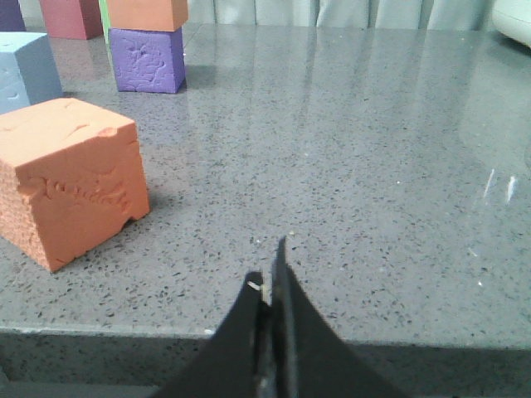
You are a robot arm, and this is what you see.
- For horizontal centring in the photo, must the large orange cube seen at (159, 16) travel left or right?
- Right.
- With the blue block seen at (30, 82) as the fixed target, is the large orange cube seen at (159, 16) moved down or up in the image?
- Down.
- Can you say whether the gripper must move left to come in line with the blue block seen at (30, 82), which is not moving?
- Yes.
